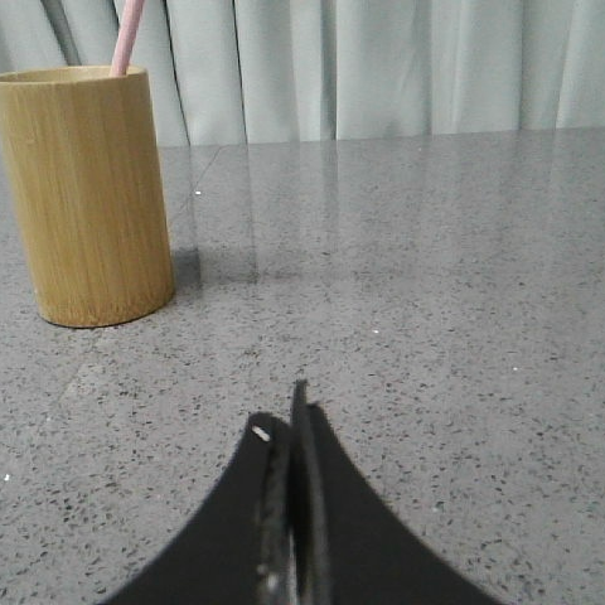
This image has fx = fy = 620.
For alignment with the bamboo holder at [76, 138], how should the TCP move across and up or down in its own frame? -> 10.1cm to the left and 3.3cm up
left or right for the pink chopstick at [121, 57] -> left
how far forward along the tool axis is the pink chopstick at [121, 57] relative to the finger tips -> 22.6cm
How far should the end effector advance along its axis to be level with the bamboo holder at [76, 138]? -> 20.9cm
